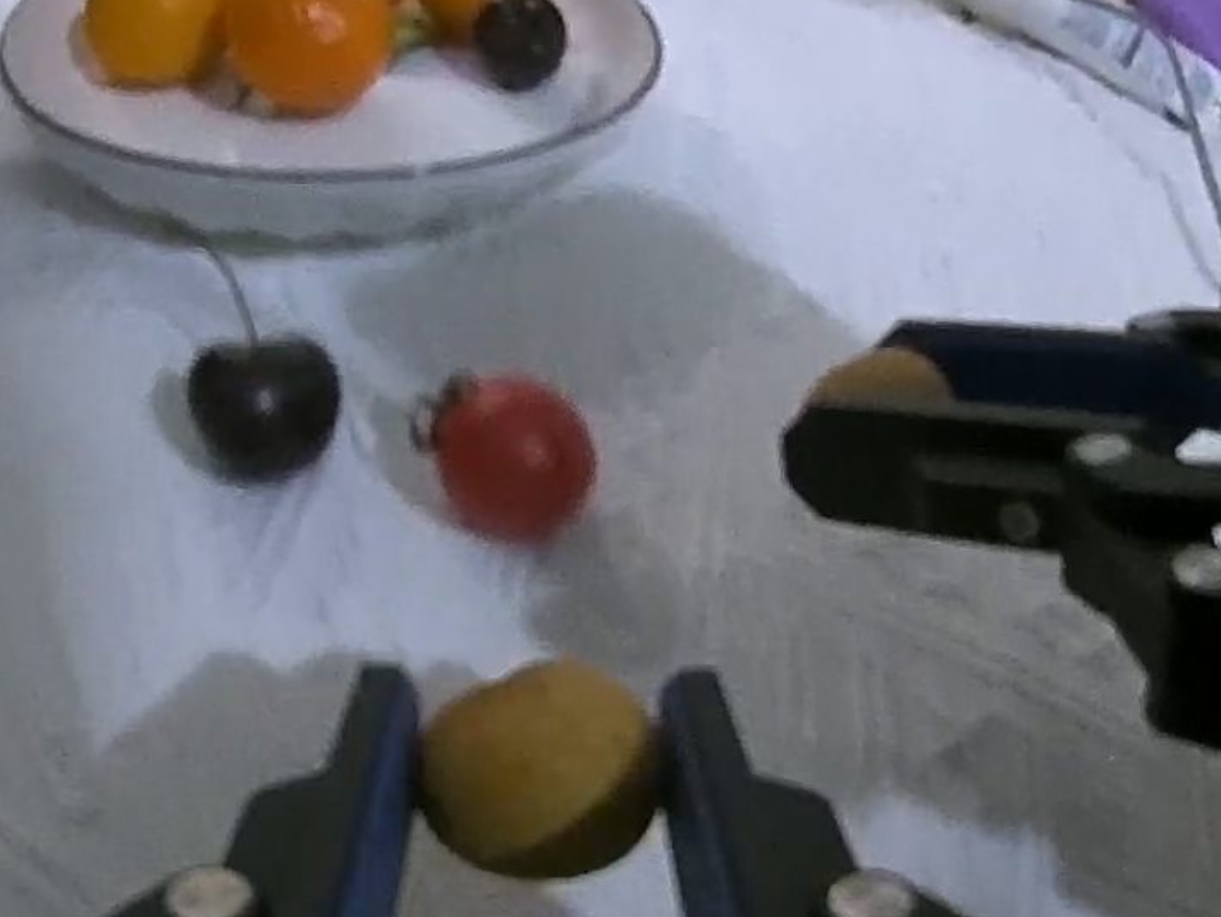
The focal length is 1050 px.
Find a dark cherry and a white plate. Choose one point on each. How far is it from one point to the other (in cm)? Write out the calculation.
Dark cherry: at (263, 396), depth ~ 17.4 cm
White plate: at (454, 117), depth ~ 27.1 cm
Difference in the image plane ~ 8.2 cm
Depth difference = 27.1 - 17.4 = 9.7 cm
Straight-line distance = sqrt(difference in the image plane**2 + depth difference**2) = sqrt(8.2**2 + 9.7**2) = 12.7 cm
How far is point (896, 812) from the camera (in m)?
0.155
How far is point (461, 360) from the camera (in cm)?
21.3
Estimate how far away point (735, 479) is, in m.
0.201
